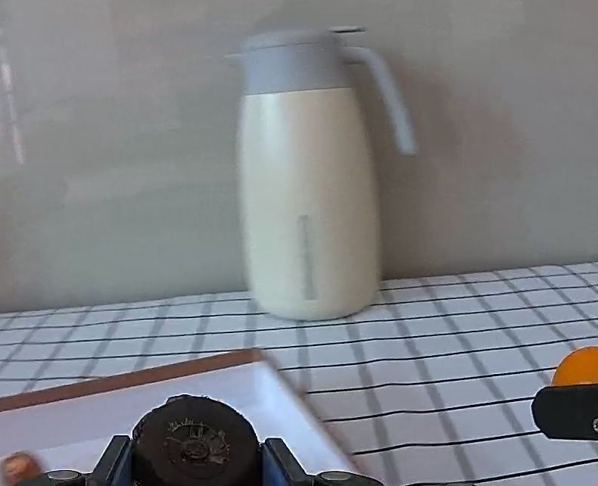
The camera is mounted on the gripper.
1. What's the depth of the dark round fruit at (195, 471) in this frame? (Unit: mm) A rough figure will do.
About 129 millimeters
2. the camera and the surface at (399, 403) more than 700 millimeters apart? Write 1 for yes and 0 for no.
0
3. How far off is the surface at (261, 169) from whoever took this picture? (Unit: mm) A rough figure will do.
About 515 millimeters
